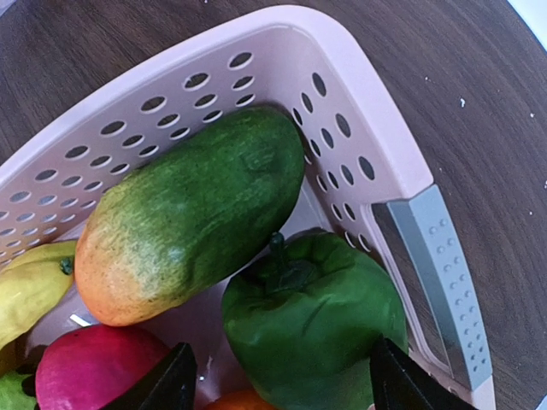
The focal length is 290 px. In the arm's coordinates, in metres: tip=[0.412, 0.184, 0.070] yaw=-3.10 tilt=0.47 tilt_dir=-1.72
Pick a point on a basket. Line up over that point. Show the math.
Basket: pixel (285, 55)
Spot straight below the gripper: (282, 358)
Offset right in the picture ≈ 0.001 m
Offset up in the picture ≈ 0.099 m
Picture right, in the arm's axes = (cos(yaw), sin(yaw)) = (cos(-3.10), sin(-3.10)) = (-0.999, -0.042)
Picture up, in the arm's axes = (-sin(yaw), cos(yaw)) = (0.042, -0.999)
Move = offset right × picture right + offset up × picture up = 0.001 × (-0.999, -0.042) + 0.099 × (0.042, -0.999) = (0.003, -0.099) m
Goal = tip + move = (0.412, 0.184) + (0.003, -0.099) = (0.415, 0.085) m
Distance to move = √(0.003² + (-0.099)²) = 0.099 m
Lined up before moving (within 0.02 m)? 0.099 ≥ 0.02, so no
